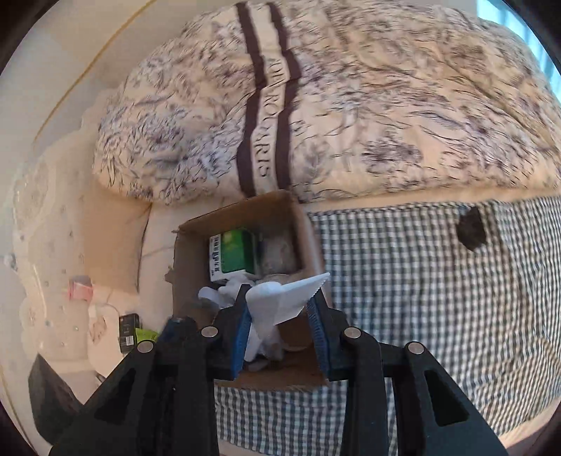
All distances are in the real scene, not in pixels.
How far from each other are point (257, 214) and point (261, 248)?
0.238 feet

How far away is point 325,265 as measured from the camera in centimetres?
38.5

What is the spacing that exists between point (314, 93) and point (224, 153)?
0.833ft

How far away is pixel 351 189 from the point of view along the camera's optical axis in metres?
0.384

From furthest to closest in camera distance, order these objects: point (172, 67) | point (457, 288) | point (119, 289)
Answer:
point (119, 289) → point (172, 67) → point (457, 288)

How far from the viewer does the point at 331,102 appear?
410mm

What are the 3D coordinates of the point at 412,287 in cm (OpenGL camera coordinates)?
(23.0, -9.1, -31.8)

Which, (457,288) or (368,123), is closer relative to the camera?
(457,288)

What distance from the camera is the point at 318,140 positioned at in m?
0.395

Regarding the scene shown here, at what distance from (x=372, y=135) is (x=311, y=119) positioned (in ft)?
0.436

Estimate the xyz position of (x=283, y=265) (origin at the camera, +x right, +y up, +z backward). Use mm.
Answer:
(6, -51, -370)

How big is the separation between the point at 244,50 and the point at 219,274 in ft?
1.774

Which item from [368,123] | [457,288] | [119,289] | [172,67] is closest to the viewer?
[457,288]

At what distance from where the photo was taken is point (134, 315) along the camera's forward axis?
0.505 m

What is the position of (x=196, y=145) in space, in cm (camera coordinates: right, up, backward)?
(-22.1, 23.7, -50.2)

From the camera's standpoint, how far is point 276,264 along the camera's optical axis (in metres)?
0.373

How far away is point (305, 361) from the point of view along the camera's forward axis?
0.325m

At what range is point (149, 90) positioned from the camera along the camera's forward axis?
1.434ft

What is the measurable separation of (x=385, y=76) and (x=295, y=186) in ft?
1.196

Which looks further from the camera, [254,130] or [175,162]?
[175,162]

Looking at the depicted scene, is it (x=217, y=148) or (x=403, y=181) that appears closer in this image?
(x=403, y=181)

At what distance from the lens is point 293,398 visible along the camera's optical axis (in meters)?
0.323

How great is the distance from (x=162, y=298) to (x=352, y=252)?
488mm
